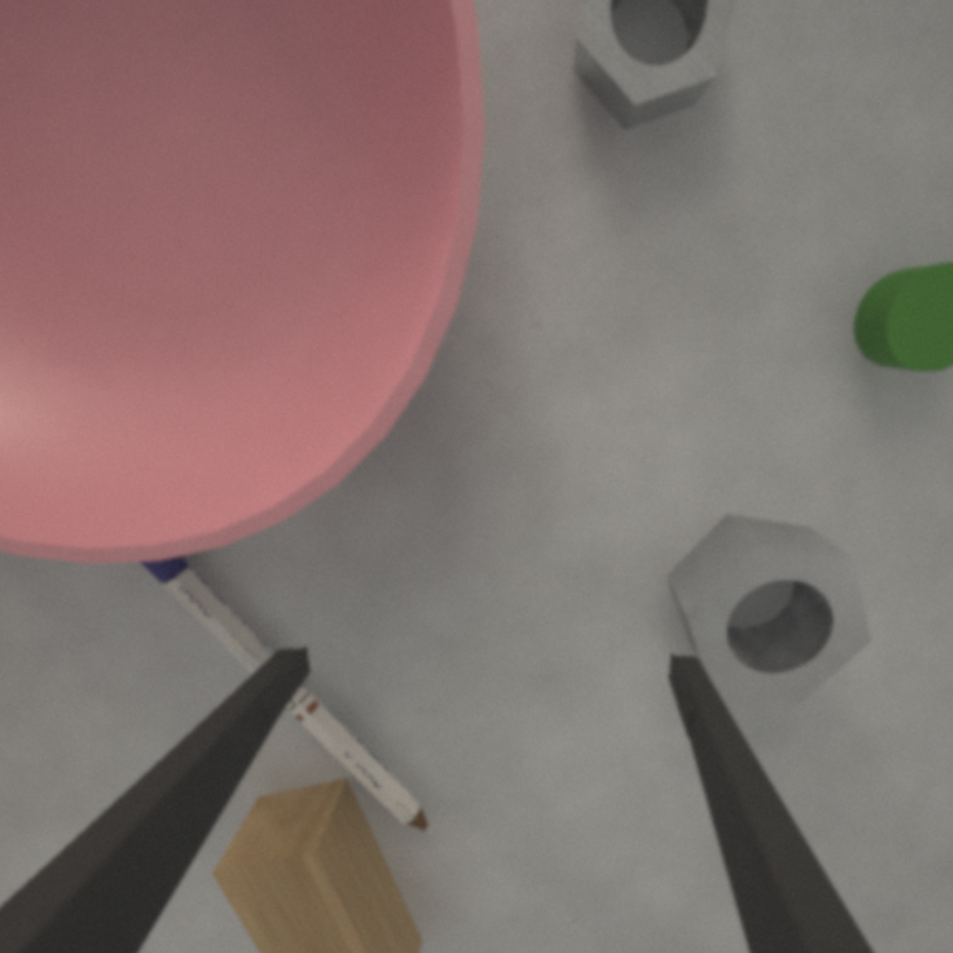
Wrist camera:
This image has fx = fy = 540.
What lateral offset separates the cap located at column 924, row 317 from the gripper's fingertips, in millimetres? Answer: 90 mm right
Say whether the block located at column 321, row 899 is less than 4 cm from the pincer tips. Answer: nope
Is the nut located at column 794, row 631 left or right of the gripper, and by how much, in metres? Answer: 0.076 m right
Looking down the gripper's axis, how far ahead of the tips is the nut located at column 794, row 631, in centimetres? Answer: 1.7 cm
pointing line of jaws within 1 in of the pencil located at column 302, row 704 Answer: nope
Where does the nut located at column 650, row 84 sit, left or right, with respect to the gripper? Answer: right
